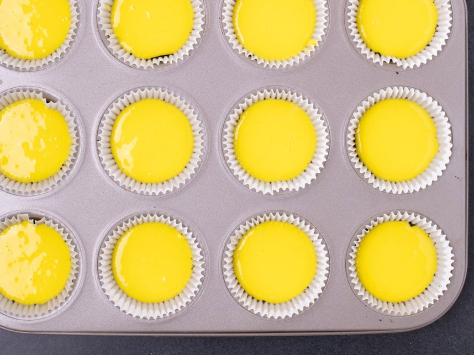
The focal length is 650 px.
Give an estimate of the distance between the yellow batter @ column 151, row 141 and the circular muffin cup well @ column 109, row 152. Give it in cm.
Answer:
3.1 cm
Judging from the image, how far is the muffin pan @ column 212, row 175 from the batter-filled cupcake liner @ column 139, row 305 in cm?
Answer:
10.2 cm
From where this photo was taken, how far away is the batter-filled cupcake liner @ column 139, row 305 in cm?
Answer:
44.3 cm
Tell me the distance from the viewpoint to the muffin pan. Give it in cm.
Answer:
44.3 cm
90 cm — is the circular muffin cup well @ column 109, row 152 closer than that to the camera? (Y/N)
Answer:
Y
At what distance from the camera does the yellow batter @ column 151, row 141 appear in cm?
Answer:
44.3 cm
